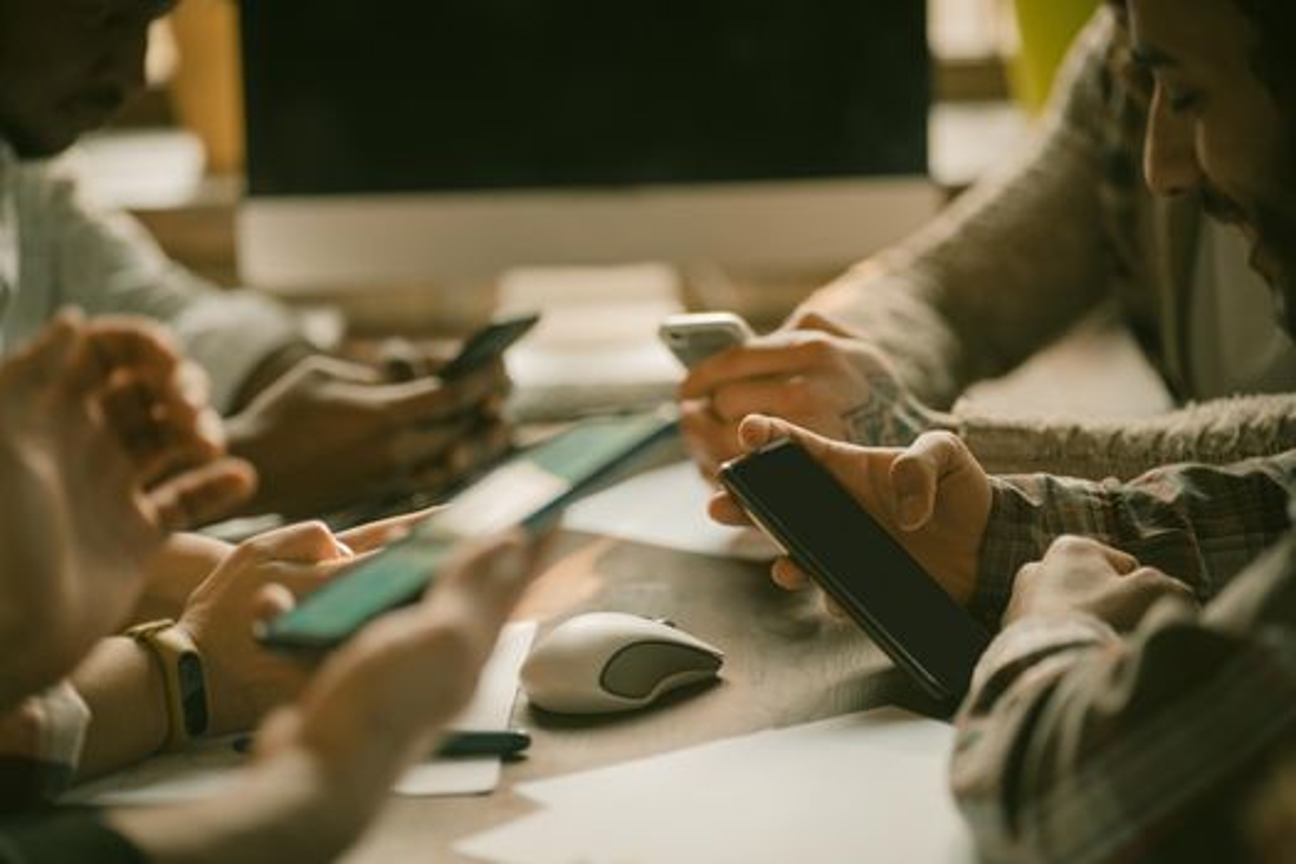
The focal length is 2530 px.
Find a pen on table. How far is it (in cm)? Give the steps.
Pixel: (457, 741)
Edge pixels: (235, 744), (529, 741)
Size in the image = √((529 - 235)² + (744 - 741)²) = 294 px
True size ≈ 14.5 cm
Distance from the camera = focal length × true size / size in the image = 2530 × 14.5 / 294 = 124.8 cm
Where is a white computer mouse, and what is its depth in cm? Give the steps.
Pixel: (613, 662)
Edge pixels: (522, 672), (722, 652)
Size in the image = √((722 - 522)² + (672 - 652)²) = 201 px
True size ≈ 10.4 cm
Distance from the camera = focal length × true size / size in the image = 2530 × 10.4 / 201 = 130.9 cm
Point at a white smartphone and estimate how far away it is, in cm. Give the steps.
Pixel: (702, 334)
Edge pixels: (662, 339), (749, 329)
Size in the image = √((749 - 662)² + (339 - 329)²) = 88 px
True size ≈ 5.7 cm
Distance from the camera = focal length × true size / size in the image = 2530 × 5.7 / 88 = 163.9 cm
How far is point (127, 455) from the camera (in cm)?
114.0
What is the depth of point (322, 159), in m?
2.14
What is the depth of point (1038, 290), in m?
2.01
